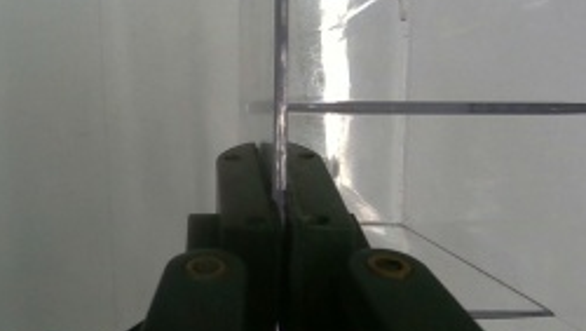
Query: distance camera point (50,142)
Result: 21.6cm
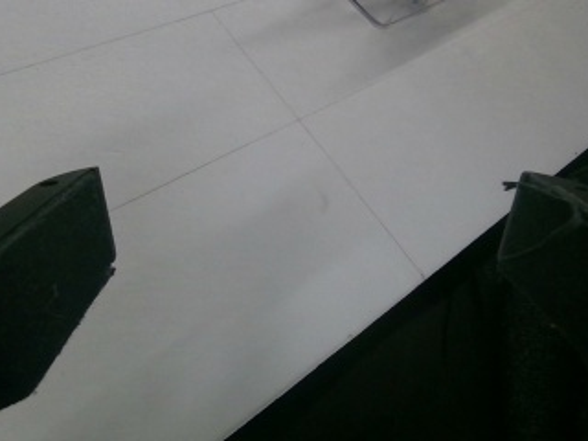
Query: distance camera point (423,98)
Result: 25.1cm
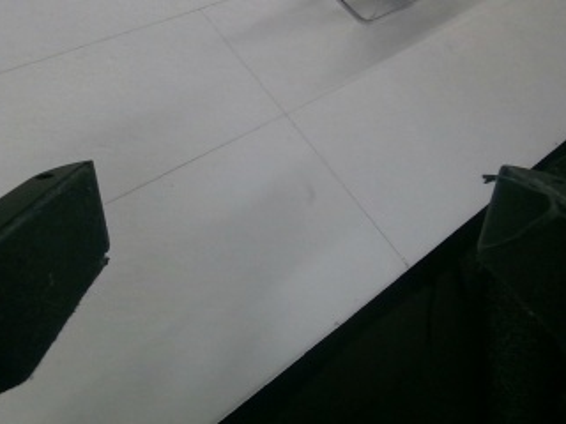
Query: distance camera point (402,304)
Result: 25.0cm
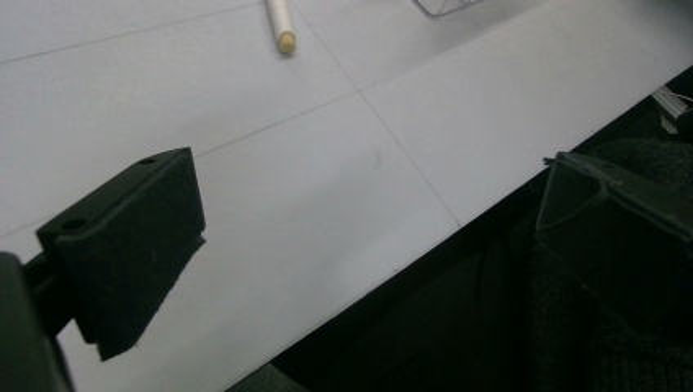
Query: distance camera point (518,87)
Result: 26.9cm
